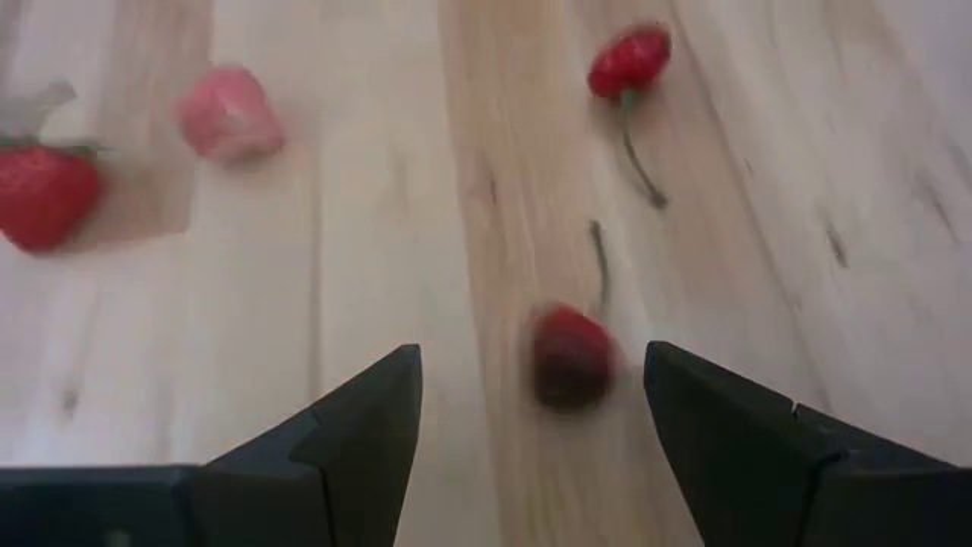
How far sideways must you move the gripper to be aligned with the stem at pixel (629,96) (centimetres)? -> Probably 3.0cm to the right.
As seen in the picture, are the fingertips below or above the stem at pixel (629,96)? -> The fingertips appear below the stem at pixel (629,96) in the picture.
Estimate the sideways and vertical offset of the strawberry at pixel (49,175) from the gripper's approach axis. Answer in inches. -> Go 5.6in to the left and 1.3in up.
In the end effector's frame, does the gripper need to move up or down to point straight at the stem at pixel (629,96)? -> It's up in the gripper's frame.
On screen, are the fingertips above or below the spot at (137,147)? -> In the photo, the fingertips are below the spot at (137,147).
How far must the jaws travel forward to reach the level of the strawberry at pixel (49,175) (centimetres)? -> Around 5.3cm forward.
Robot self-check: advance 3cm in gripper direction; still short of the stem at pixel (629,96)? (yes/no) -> yes
